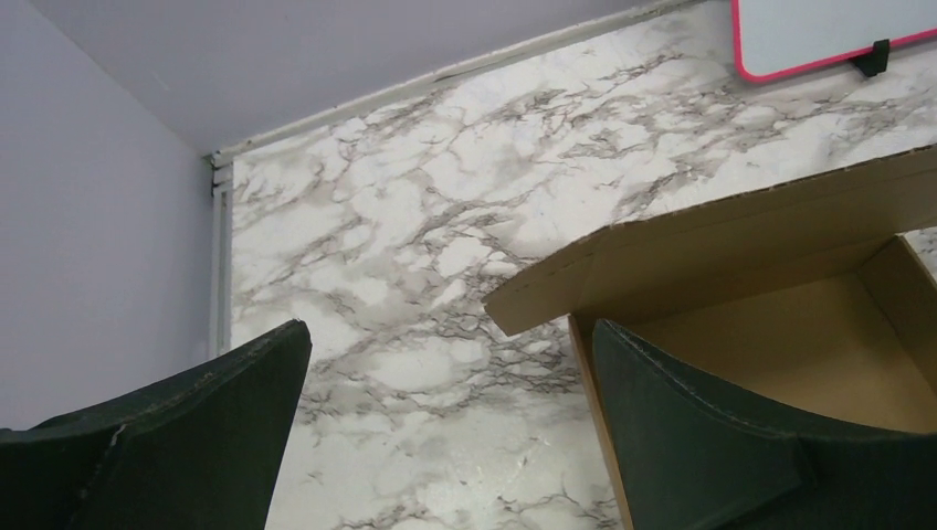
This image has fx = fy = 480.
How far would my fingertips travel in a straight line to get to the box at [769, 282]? 35.6 cm
